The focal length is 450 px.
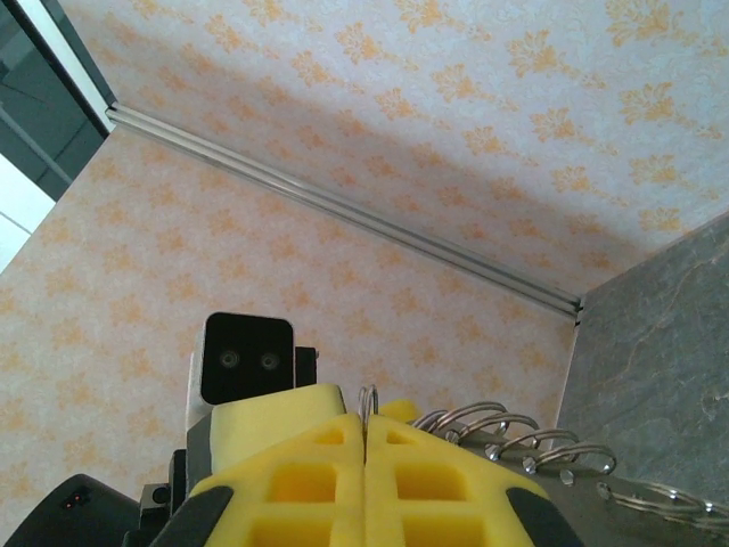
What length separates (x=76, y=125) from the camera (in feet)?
9.032

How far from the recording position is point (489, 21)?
0.430 meters

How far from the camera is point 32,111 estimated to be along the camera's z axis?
7.953 ft

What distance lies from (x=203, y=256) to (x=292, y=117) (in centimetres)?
29.6

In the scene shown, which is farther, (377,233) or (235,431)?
(377,233)

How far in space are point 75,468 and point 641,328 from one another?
0.824 m

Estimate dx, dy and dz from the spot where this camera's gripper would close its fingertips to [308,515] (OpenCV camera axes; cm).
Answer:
(-0.8, -0.3, -3.6)

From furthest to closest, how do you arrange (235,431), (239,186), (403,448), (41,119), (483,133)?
(41,119)
(239,186)
(483,133)
(235,431)
(403,448)

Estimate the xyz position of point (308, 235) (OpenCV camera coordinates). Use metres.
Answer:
(-0.113, -0.064, 0.830)

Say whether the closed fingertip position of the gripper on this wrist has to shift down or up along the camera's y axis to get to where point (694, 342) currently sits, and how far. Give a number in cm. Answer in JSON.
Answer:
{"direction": "down", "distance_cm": 4.2}

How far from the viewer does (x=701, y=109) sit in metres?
0.421

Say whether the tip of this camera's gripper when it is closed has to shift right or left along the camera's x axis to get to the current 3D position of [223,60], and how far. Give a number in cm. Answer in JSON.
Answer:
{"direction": "left", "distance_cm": 20.8}

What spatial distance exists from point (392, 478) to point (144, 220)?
85.3 cm

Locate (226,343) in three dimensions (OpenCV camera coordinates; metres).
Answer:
(-0.063, 0.032, 0.196)

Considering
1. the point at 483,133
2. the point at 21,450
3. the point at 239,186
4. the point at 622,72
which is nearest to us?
the point at 622,72

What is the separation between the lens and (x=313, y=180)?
2.713 feet

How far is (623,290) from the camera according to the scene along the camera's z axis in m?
0.649

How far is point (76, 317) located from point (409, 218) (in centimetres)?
59.0

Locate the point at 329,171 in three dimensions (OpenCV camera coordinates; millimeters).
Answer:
(-69, -172, 779)

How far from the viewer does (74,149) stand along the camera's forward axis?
279.9cm

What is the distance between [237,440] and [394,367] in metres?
0.668

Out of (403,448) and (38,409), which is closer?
(403,448)

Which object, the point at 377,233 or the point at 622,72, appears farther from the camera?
the point at 377,233

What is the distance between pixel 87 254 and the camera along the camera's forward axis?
2.527 feet

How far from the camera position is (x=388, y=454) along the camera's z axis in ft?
0.238

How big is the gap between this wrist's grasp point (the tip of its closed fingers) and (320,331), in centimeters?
68.9

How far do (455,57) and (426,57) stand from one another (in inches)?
1.30
